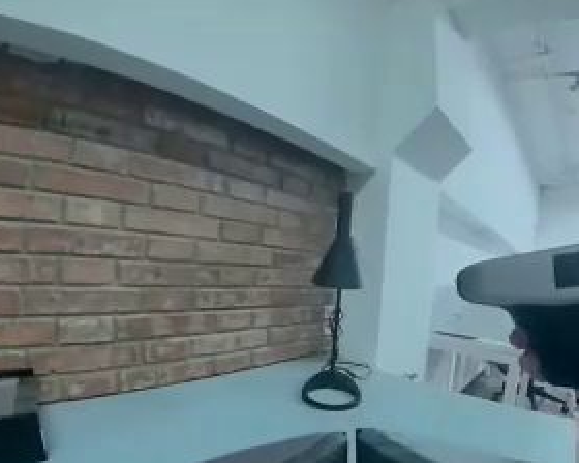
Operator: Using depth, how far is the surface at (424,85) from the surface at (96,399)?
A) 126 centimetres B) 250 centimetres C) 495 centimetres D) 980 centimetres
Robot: A
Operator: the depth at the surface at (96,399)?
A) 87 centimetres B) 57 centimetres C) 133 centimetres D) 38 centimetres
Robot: B
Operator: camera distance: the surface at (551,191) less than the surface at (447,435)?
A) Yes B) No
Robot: B
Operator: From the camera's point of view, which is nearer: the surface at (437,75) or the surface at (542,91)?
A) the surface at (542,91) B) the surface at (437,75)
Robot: B
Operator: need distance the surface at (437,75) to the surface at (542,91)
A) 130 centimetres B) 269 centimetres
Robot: B
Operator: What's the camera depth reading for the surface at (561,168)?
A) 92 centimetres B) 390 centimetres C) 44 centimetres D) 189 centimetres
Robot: B
